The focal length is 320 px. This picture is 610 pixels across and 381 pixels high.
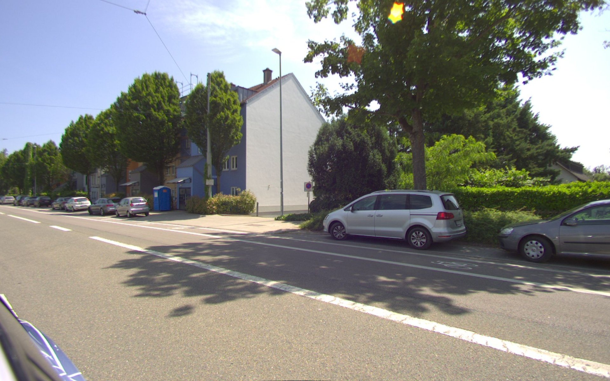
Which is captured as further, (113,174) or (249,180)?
(113,174)

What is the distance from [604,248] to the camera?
6644 millimetres

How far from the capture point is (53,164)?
57.4 meters

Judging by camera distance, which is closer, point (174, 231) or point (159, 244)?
point (159, 244)

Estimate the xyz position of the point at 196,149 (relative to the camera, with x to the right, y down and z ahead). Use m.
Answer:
(-9.94, -3.69, 30.32)

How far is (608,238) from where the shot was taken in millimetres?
6589

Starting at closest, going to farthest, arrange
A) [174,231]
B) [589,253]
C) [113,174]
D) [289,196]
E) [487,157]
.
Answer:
[589,253]
[174,231]
[487,157]
[289,196]
[113,174]

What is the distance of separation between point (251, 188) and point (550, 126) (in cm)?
3718

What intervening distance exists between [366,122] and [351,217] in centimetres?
636

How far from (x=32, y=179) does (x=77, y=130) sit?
22054 millimetres

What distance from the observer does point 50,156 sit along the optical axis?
189 ft

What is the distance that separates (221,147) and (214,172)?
217 inches

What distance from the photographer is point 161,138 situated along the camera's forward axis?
31.9m

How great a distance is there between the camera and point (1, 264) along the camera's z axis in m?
6.74

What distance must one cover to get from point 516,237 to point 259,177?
2245cm

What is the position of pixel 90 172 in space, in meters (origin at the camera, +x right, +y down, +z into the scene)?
(-30.91, -2.43, 46.69)

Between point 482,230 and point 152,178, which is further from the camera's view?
point 152,178

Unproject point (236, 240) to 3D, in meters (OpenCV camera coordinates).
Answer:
(-2.16, 1.70, 10.77)

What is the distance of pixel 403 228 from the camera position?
31.1 feet

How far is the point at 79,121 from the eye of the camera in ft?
149

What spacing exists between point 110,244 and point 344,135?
1531 centimetres

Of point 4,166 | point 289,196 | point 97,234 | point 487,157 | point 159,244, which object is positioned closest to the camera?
point 159,244

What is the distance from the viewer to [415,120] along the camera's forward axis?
497 inches
